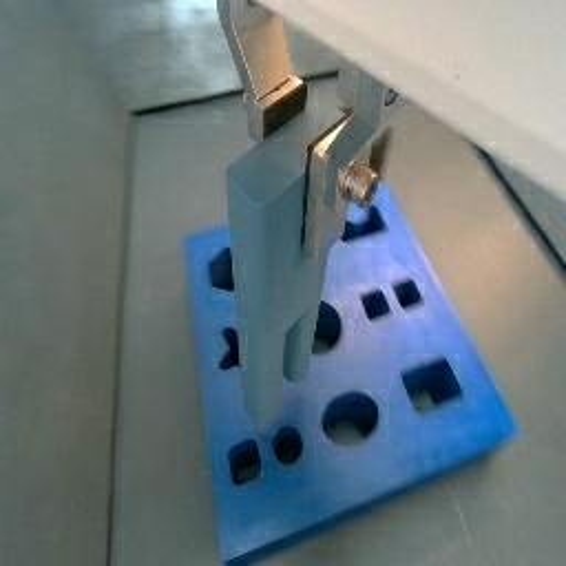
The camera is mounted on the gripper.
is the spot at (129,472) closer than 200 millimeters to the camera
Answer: No.
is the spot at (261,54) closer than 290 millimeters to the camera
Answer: Yes.
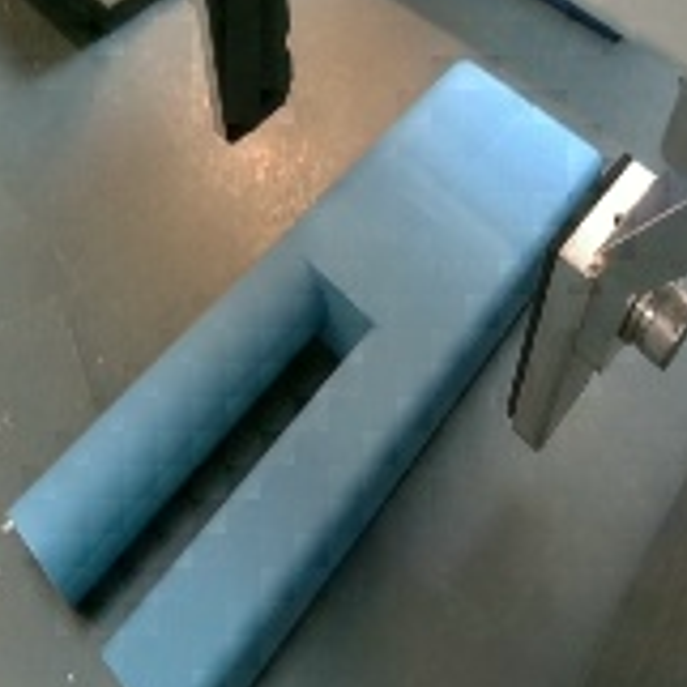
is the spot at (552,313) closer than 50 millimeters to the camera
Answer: No.
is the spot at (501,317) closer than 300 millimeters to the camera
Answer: Yes.
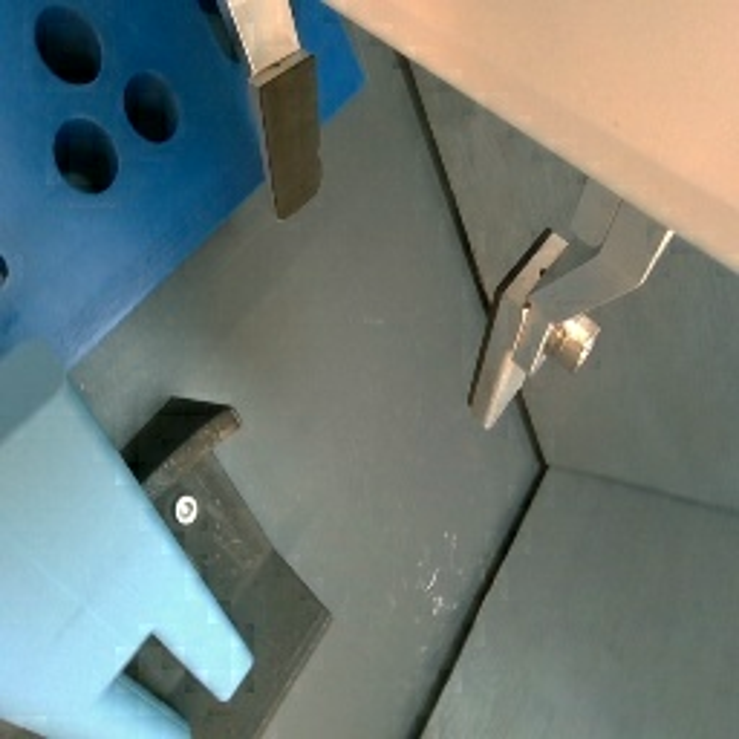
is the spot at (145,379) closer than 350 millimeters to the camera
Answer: Yes.
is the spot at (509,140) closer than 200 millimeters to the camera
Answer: No.
